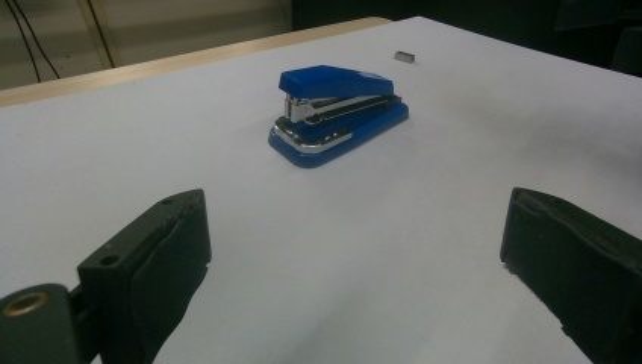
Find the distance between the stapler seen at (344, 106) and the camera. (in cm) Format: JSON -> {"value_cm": 27.2}
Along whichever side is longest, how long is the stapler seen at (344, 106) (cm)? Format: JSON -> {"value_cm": 10.8}
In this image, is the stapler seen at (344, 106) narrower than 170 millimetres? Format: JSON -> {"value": true}
